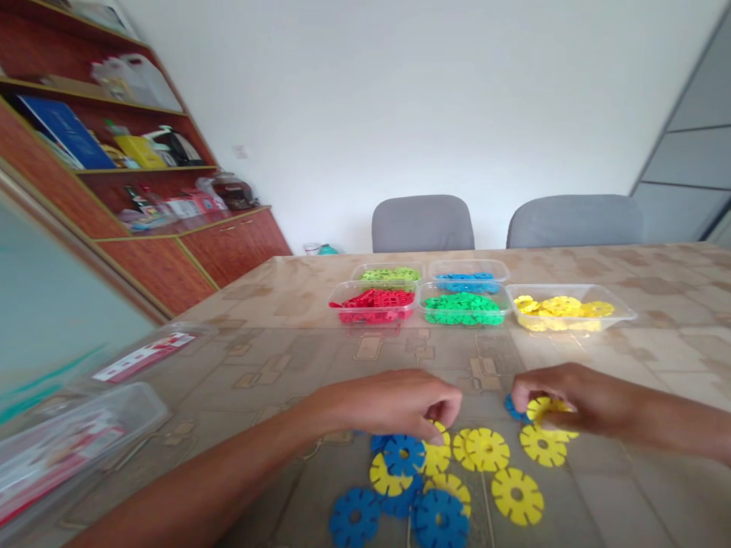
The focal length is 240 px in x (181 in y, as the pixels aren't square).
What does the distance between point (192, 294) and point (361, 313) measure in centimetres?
144.8

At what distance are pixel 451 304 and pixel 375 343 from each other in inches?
6.23

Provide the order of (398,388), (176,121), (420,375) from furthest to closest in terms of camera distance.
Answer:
1. (176,121)
2. (420,375)
3. (398,388)

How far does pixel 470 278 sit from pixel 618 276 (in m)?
0.333

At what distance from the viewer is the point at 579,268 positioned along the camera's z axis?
0.486 m

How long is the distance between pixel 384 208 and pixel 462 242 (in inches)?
14.56

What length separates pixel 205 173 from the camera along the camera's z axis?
1.812 meters

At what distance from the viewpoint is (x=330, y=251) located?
6.340 feet

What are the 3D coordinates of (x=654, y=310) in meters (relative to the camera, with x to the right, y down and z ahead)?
(0.498, 0.086, 0.325)

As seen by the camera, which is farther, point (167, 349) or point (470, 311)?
point (167, 349)

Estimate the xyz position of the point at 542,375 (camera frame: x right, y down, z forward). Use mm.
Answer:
(161, 124, 193)

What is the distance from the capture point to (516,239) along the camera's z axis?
0.688 m

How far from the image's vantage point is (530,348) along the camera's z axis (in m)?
0.315

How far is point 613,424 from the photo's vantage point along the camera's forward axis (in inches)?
5.76

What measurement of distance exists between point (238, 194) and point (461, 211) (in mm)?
1491

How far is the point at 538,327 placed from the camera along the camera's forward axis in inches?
13.30

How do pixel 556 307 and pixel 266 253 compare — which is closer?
pixel 556 307

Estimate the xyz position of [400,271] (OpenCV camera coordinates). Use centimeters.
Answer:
(8.2, -0.7, 54.2)

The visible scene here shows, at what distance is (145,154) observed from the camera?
4.541 feet

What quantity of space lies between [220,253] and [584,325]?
5.401 ft

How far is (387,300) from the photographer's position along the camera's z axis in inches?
16.63

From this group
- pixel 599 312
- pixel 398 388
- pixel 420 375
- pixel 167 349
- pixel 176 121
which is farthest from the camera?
pixel 176 121
